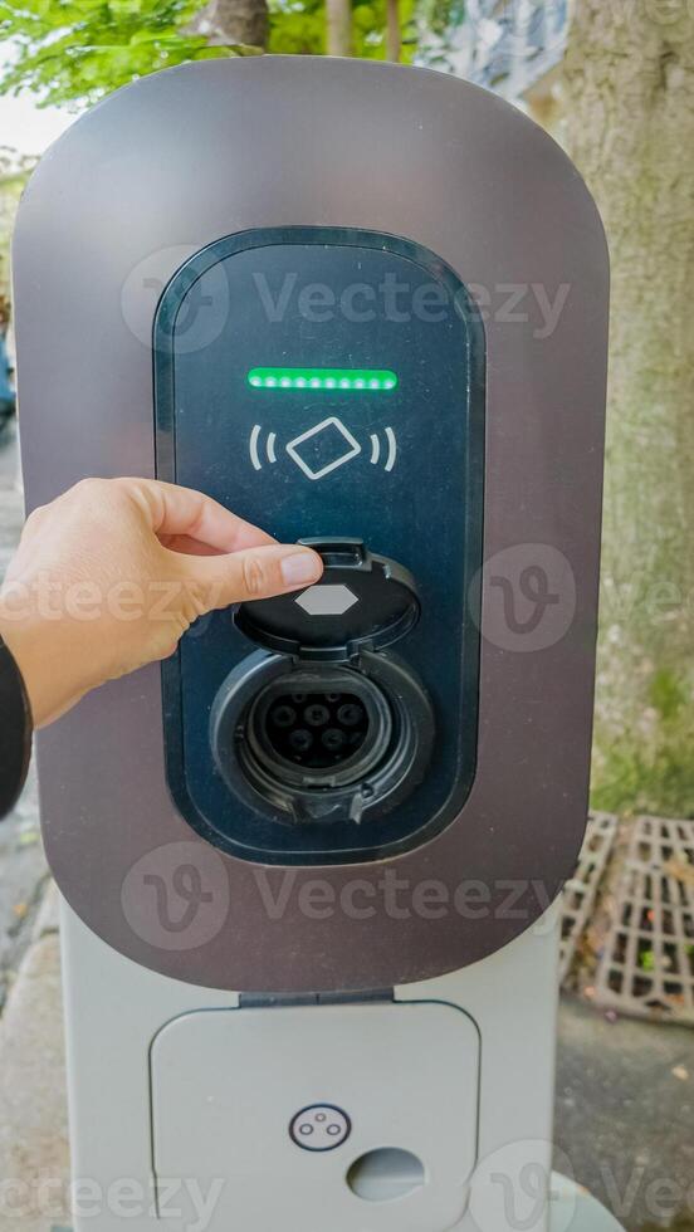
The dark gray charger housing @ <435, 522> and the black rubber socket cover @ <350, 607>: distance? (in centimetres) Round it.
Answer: 5 centimetres
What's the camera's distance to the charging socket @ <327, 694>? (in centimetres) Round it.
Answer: 67 centimetres
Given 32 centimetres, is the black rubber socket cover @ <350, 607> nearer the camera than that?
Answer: nope
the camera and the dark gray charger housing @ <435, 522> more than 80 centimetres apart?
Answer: nope
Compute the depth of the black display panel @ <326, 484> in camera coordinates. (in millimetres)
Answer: 640 millimetres
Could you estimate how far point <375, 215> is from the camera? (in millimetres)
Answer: 628 millimetres
